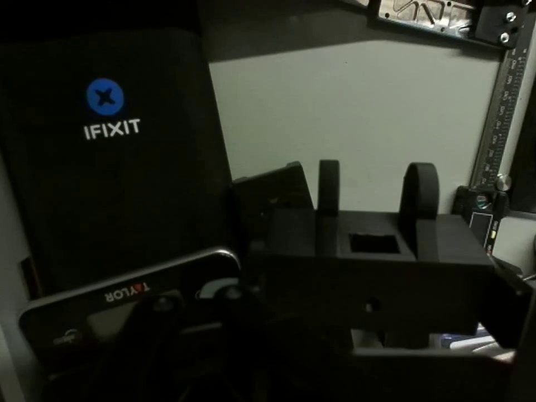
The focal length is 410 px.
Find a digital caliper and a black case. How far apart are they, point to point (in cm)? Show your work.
Digital caliper: pixel (501, 117), depth ≈ 28.3 cm
Black case: pixel (112, 184), depth ≈ 26.0 cm
Gap across the image ≈ 26.3 cm
Depth gap = 28.3 − 26.0 = 2.3 cm
Total distance = √(gap across the image² + depth gap²) = √(26.3² + 2.3²) = 26.4 cm
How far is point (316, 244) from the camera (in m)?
0.14
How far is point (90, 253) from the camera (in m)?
0.27
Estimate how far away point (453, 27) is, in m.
0.26
